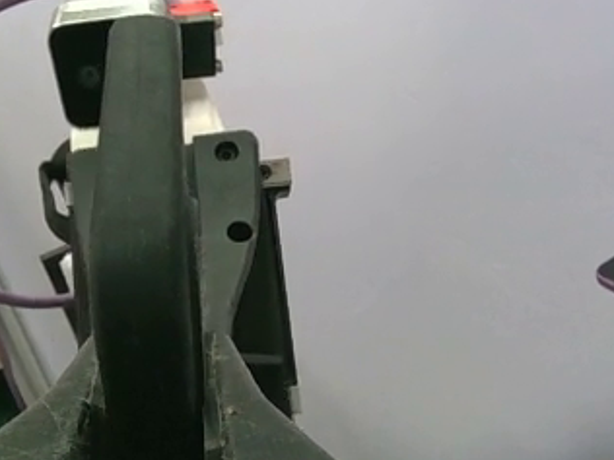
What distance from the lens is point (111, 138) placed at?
0.334ft

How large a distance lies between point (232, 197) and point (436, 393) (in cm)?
62.2

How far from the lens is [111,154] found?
9.9cm

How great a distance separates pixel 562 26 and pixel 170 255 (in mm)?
713

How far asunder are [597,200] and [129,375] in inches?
28.89

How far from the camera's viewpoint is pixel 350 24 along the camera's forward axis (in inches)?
29.09

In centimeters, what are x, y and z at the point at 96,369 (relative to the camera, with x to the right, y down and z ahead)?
(-3.2, 2.1, 11.3)

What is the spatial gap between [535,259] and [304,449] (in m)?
0.72

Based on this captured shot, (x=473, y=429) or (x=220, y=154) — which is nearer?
(x=220, y=154)

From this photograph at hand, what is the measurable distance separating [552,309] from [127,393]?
744mm

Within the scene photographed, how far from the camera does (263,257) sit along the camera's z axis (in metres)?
0.25

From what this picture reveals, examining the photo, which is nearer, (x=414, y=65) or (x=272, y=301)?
(x=272, y=301)

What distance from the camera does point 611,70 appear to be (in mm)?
739

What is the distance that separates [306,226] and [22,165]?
1.011 feet

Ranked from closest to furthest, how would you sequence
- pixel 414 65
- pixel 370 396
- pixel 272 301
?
pixel 272 301
pixel 414 65
pixel 370 396

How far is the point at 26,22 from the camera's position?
0.75 meters

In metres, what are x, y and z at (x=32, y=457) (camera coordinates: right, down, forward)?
(-0.030, 0.025, 0.080)

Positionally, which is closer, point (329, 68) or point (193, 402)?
point (193, 402)

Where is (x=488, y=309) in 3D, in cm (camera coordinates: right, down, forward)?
(17.8, 8.0, 79.1)

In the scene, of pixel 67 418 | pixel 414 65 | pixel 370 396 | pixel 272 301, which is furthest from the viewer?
pixel 370 396

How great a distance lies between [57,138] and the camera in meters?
0.78

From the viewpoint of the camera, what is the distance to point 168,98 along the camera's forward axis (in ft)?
0.36

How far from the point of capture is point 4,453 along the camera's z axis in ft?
0.27
